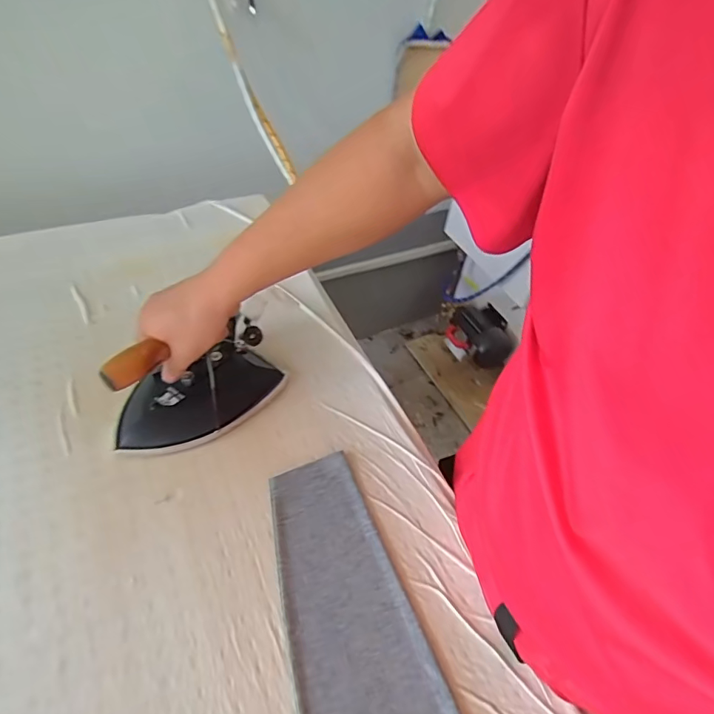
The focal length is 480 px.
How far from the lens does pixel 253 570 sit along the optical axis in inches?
17.48

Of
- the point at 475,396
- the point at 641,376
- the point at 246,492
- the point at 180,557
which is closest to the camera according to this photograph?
the point at 641,376

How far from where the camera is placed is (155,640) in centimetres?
39.4

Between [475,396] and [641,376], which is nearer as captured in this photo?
[641,376]

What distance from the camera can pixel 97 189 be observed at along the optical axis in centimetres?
132.7

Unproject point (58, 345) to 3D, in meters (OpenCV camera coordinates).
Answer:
(-0.389, -0.013, 0.617)

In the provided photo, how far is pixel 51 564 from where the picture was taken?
433 millimetres

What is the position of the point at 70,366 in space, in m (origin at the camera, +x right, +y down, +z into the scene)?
(-0.364, 0.015, 0.601)

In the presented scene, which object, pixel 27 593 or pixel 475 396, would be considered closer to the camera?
pixel 27 593

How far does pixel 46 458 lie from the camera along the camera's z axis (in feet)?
1.669

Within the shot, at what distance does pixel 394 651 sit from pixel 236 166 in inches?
52.05

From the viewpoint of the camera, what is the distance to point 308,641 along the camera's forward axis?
0.401 meters

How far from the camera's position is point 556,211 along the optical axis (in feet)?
0.848

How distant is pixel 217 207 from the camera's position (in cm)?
85.0

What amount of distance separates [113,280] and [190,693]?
591 millimetres

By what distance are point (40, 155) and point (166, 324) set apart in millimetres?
1024

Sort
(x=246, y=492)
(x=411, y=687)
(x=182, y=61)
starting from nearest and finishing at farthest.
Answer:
1. (x=411, y=687)
2. (x=246, y=492)
3. (x=182, y=61)

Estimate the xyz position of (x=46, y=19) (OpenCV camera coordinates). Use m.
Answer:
(-0.523, -0.560, 0.854)

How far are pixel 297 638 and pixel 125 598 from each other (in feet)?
0.535

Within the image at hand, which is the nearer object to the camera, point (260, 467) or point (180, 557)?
point (180, 557)

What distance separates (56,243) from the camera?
740 millimetres

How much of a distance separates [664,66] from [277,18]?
3.095 ft

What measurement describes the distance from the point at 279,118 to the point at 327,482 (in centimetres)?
96.2
